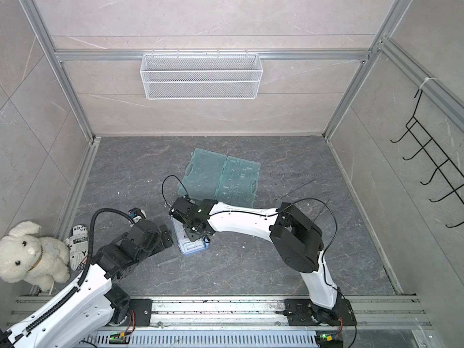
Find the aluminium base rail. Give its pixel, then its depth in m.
(168, 313), 0.765 m
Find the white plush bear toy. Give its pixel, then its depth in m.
(47, 262), 0.762 m
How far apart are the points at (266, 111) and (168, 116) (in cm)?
46.1
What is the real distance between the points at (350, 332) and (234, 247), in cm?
39.9
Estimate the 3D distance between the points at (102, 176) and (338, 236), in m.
0.974
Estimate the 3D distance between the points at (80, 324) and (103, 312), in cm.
5.7
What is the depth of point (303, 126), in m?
1.242
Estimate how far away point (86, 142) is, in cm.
125.7
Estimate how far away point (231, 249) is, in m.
0.878
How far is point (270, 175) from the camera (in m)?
1.081
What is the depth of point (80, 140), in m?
1.203
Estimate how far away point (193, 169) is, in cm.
109.1
